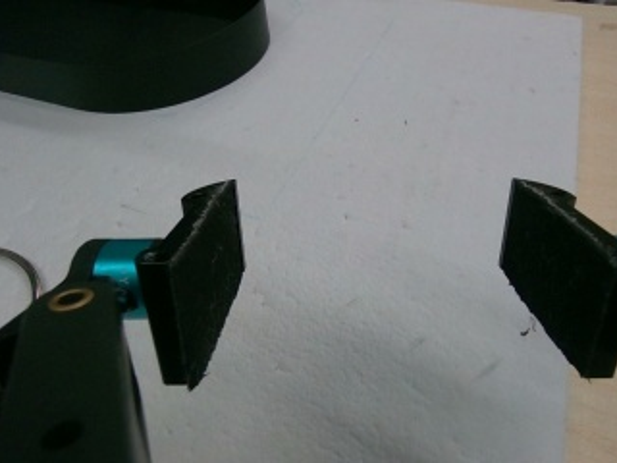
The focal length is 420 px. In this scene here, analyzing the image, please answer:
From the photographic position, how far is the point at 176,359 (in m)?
0.077

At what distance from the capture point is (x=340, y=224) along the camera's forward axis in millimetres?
172

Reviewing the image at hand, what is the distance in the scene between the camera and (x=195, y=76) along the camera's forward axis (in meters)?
0.240

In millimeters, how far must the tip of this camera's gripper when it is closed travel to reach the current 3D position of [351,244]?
54

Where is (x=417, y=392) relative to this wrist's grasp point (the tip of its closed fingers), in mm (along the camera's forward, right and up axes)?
(12, 16, -42)

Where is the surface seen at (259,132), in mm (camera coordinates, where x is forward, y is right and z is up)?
(221, -25, 52)

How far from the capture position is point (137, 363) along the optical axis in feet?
0.451

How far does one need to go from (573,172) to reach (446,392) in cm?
12.1

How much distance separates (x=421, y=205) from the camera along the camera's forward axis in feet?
0.573

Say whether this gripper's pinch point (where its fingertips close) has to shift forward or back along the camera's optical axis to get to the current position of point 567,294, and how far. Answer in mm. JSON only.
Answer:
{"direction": "back", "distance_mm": 34}

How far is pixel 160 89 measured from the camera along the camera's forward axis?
0.237m

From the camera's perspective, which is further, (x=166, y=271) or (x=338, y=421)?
(x=338, y=421)

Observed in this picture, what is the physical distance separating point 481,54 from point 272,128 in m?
0.143

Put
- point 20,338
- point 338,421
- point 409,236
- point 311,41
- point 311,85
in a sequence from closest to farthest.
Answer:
1. point 20,338
2. point 338,421
3. point 409,236
4. point 311,85
5. point 311,41

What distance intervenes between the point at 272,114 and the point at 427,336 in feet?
0.489

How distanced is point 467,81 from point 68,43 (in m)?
0.283

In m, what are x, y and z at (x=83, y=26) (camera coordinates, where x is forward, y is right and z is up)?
(0.336, -0.173, 0.160)

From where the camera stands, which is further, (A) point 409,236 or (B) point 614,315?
(A) point 409,236

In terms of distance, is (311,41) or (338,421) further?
(311,41)

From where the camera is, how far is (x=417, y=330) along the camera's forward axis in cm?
13.7

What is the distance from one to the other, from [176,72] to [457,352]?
0.201 meters

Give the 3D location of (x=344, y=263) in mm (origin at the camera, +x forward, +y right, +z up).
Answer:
(159, 14, -12)

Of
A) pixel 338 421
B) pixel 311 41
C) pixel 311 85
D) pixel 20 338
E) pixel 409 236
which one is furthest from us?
pixel 311 41

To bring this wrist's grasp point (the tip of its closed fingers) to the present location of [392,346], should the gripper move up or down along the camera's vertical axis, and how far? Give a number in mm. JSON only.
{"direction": "down", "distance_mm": 31}

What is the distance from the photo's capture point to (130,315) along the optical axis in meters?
0.082

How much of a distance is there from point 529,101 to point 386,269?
5.46 inches

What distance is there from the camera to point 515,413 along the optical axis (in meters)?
0.116
